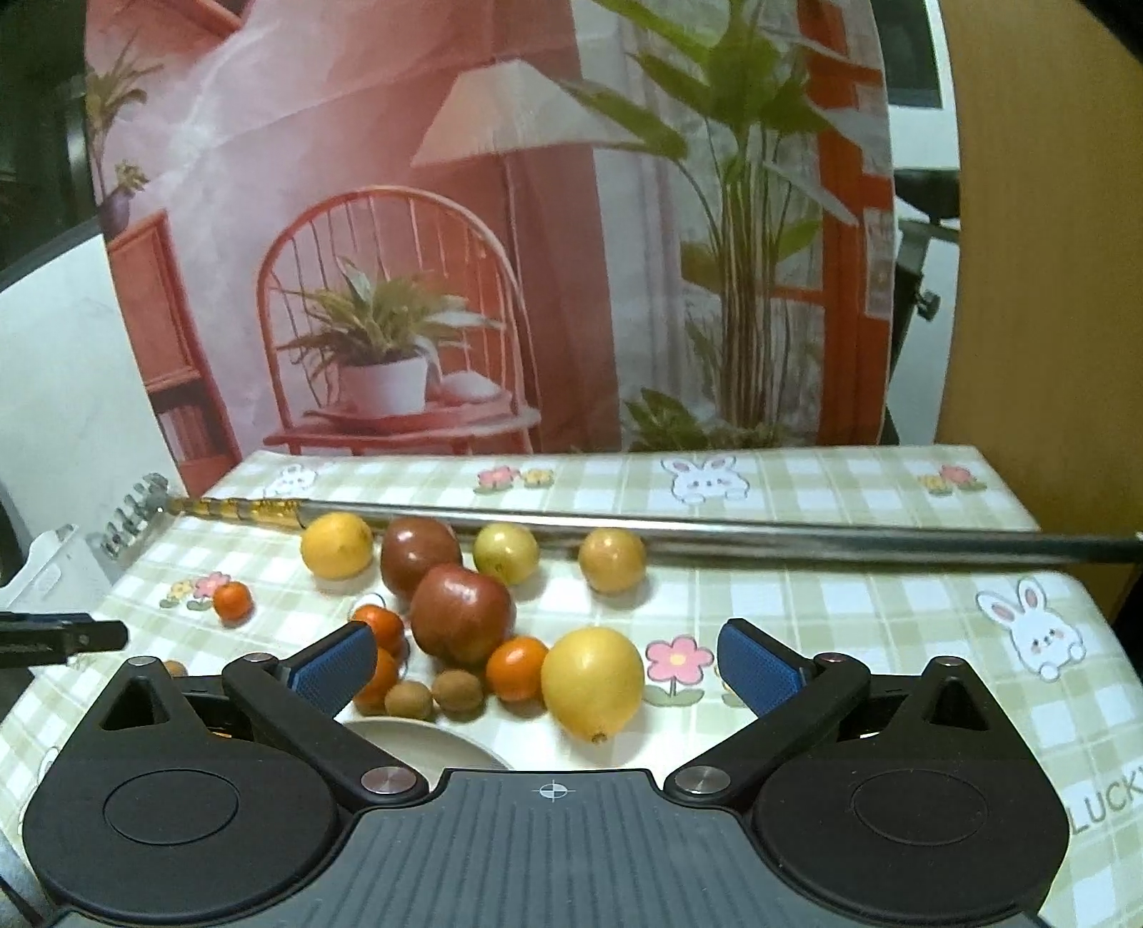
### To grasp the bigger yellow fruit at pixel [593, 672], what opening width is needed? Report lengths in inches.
2.2 inches

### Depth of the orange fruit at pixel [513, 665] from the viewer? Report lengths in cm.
29.0 centimetres

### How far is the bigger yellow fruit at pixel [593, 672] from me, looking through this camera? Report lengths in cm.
25.6 centimetres

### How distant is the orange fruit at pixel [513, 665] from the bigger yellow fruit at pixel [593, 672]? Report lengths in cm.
5.5 centimetres

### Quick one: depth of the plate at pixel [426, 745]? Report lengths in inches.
10.1 inches

